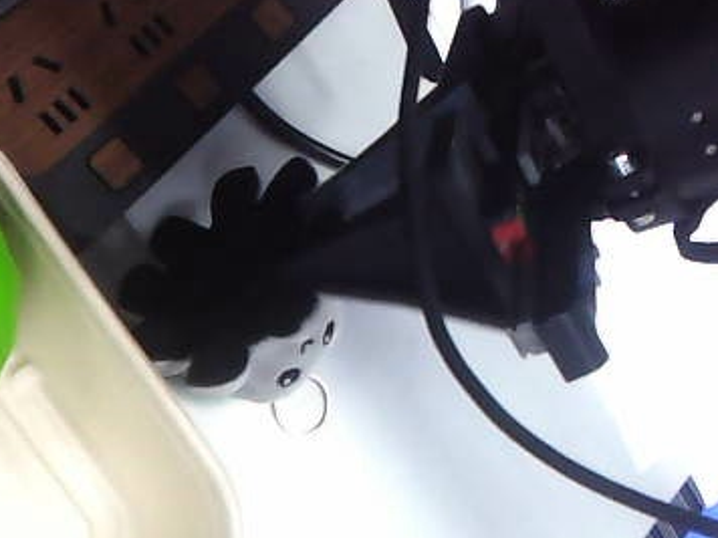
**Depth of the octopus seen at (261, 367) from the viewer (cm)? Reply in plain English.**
I'd estimate 29.5 centimeters.

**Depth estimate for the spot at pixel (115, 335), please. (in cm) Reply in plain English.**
Estimated at 26.8 centimeters.

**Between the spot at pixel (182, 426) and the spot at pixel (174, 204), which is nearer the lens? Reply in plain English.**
The spot at pixel (182, 426) is in front.

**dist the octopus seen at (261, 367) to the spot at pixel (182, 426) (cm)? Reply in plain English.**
It comes to 3.4 centimeters.

